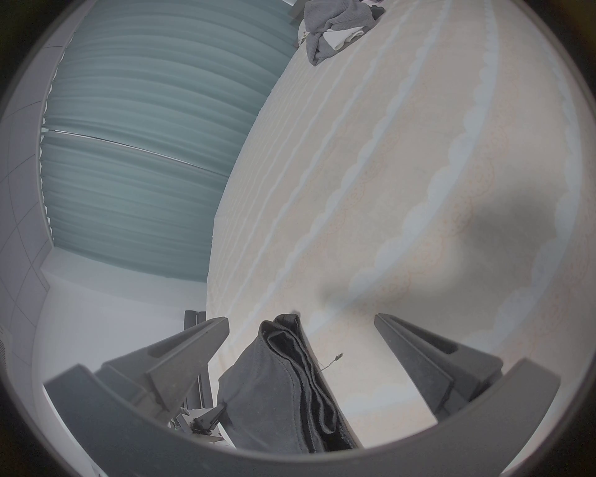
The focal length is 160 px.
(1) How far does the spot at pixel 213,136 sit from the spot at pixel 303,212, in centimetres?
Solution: I get 144.3 centimetres.
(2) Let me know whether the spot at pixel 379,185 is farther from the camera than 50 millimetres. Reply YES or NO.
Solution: YES.
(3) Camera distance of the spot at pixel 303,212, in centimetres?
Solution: About 19.1 centimetres from the camera.
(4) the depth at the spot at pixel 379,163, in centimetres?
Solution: Looks like 11.7 centimetres.
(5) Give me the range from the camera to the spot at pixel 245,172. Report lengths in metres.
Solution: It's roughly 0.588 metres from the lens.
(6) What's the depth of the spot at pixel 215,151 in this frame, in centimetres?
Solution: Its depth is about 120.7 centimetres.
